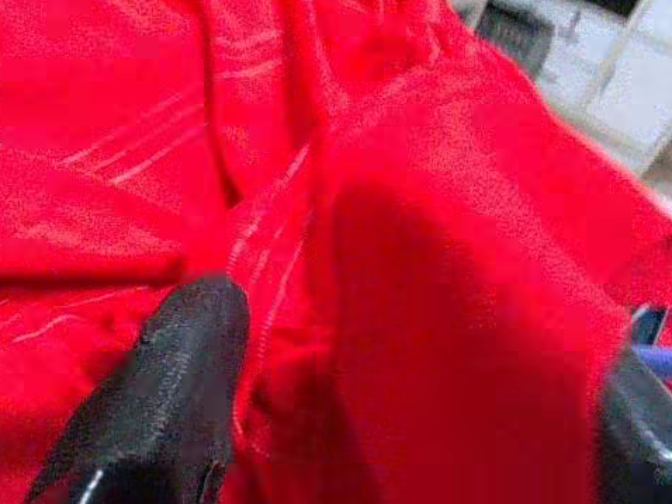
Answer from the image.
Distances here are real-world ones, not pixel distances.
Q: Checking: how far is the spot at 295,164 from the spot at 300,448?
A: 2.8 in.
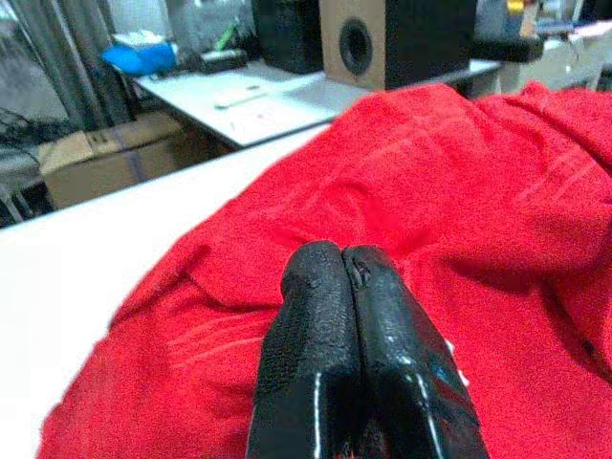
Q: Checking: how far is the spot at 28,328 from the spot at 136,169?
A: 34.2 in.
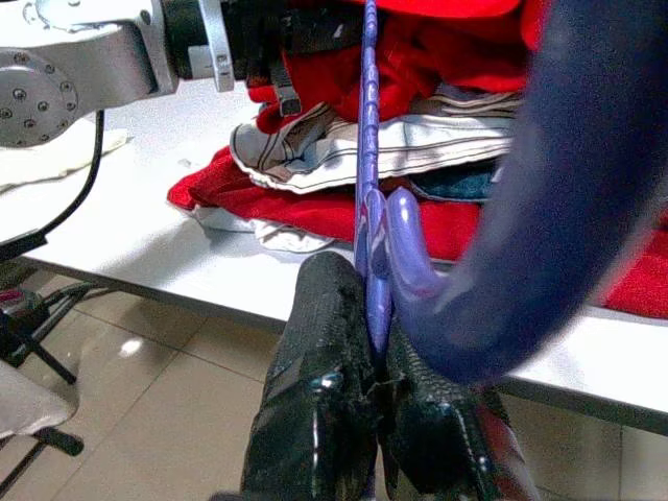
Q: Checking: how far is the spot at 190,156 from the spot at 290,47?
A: 10.9 in.
